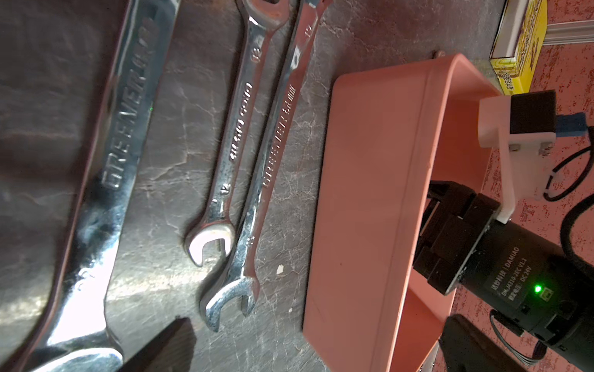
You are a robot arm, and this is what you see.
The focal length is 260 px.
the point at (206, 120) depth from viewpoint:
137 millimetres.
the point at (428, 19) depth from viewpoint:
264 millimetres.
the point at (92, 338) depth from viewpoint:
126 millimetres.
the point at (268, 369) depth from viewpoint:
222 millimetres.
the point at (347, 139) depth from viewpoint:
179 millimetres.
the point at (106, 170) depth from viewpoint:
112 millimetres.
